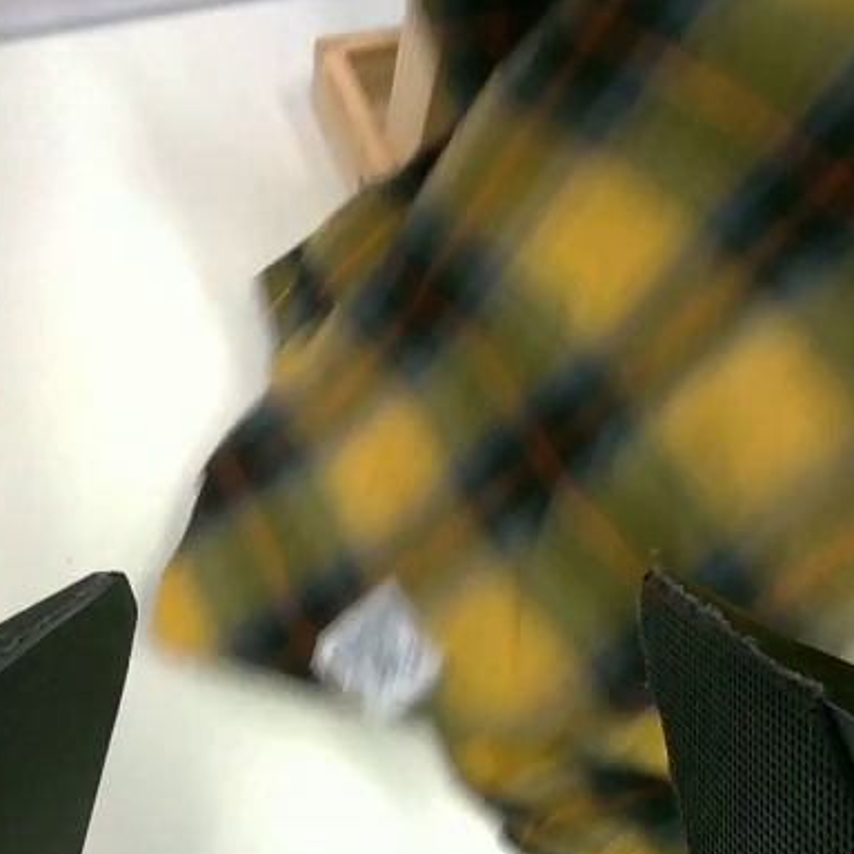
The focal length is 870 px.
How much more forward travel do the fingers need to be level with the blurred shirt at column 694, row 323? 5.7 in
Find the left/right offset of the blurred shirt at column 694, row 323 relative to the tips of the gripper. 4.1 in to the right
